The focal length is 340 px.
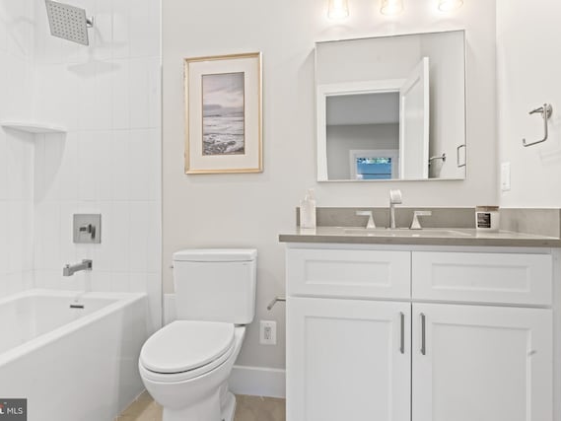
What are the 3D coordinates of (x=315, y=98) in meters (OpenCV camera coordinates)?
(0.18, -0.61, 1.85)

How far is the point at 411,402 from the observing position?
4.07ft

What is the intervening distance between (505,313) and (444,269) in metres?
0.24

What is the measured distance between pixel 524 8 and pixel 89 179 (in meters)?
2.33

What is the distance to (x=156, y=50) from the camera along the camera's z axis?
198 cm

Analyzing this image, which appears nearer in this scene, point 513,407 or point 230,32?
point 513,407

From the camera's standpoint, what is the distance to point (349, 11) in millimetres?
1834

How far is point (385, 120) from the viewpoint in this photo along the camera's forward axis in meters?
1.80

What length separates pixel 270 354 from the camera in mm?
1891

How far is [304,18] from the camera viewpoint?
1857 millimetres

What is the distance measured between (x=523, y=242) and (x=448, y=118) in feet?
2.66

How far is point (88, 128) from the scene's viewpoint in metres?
2.03

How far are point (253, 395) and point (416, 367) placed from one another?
999mm

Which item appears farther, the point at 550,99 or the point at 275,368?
the point at 275,368

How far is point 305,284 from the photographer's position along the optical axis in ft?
4.33

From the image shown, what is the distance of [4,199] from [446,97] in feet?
8.04

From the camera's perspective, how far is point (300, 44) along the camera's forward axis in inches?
73.3

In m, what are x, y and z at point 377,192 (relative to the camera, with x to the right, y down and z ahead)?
(0.51, -0.09, 1.82)

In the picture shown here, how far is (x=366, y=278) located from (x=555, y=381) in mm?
696

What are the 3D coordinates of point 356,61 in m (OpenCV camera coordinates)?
(0.40, -0.79, 1.82)
